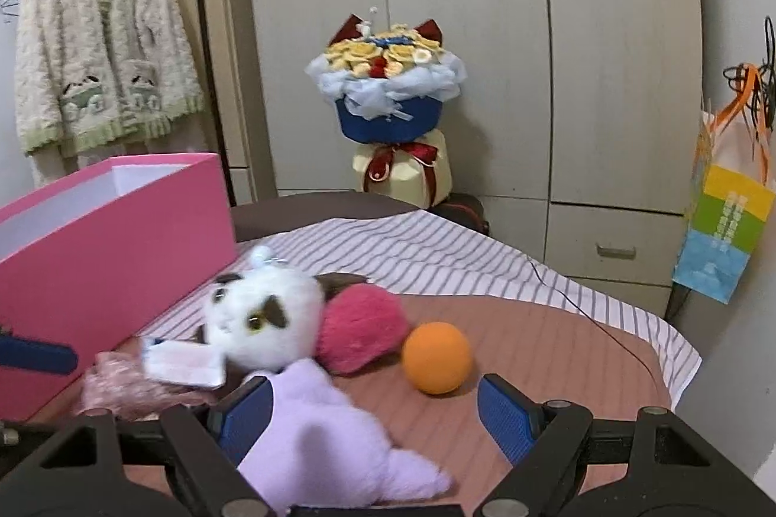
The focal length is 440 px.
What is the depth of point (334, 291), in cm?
33.2
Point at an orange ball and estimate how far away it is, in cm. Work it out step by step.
Position in the image: (436, 357)
Opposite edges: (425, 323), (448, 393)
Span in pixels = √((448 − 425)² + (393 − 323)²) = 74 px
Physical span ≈ 4.2 cm
Depth = focal length × physical span ÷ span in pixels = 440 × 4.2 ÷ 74 = 25.0 cm
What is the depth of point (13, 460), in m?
0.115
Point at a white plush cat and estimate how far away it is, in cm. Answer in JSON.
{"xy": [264, 316], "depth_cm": 23.1}
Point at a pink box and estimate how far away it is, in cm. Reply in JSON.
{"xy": [90, 268], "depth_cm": 27.4}
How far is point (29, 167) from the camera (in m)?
1.242
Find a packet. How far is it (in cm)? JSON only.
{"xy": [184, 363], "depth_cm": 20.8}
